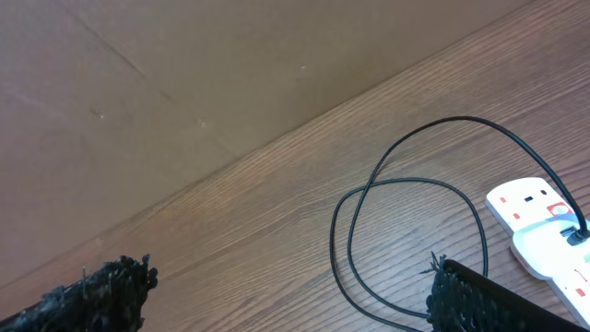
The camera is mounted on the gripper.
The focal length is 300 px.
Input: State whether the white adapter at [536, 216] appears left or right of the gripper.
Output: right
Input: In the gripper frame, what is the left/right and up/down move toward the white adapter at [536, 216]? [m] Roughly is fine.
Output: 0.27 meters right, then 0.12 meters down
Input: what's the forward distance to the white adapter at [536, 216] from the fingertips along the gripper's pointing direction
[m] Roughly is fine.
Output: about 0.21 meters
